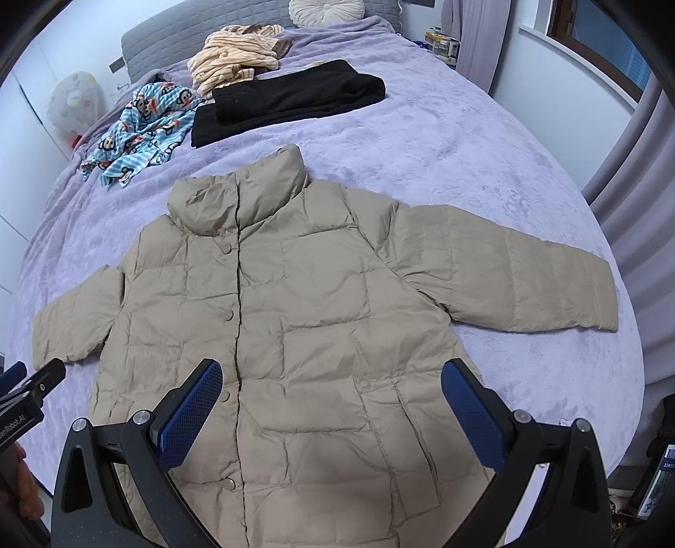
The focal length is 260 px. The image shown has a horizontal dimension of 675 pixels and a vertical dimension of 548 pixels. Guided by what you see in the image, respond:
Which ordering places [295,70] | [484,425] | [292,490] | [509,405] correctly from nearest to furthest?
[484,425], [292,490], [509,405], [295,70]

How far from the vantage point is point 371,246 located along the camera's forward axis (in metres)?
0.309

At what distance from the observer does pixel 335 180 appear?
0.396 meters

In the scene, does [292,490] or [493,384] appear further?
[493,384]

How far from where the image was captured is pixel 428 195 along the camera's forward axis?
14.37 inches

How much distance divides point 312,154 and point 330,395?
39.5cm

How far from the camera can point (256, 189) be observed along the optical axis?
1.097 feet

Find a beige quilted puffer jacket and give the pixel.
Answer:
(295, 320)

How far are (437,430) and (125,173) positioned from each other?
2.735 feet

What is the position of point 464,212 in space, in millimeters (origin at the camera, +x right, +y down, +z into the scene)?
(190, -106, 319)

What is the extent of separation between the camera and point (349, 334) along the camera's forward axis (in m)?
0.267

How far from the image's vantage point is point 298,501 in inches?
7.31

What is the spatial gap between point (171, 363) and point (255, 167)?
0.305m

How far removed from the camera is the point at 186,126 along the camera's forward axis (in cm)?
54.3

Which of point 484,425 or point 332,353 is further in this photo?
point 332,353

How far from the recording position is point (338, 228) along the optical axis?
326 millimetres

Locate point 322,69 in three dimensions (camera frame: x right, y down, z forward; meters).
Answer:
(-0.020, -0.638, 0.556)

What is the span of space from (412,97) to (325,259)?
54.7 centimetres
